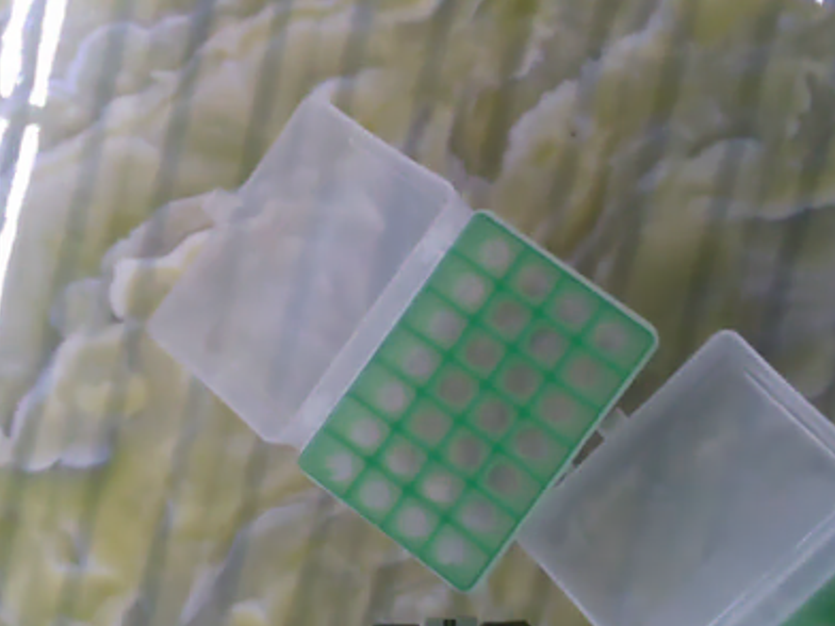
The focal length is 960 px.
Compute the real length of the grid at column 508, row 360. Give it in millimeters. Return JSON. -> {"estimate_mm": 120}
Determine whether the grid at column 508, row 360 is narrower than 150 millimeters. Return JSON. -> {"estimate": true}
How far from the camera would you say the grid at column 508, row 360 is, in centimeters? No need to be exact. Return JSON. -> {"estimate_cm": 36}
